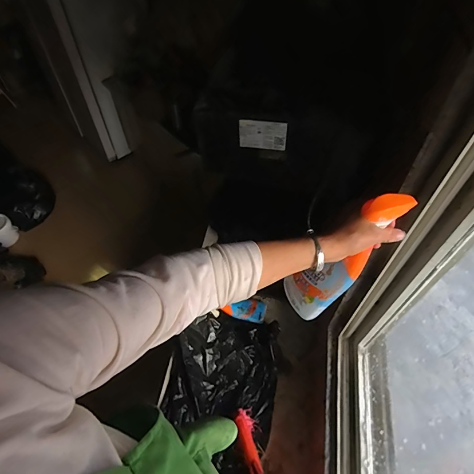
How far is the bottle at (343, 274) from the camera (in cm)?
52.8
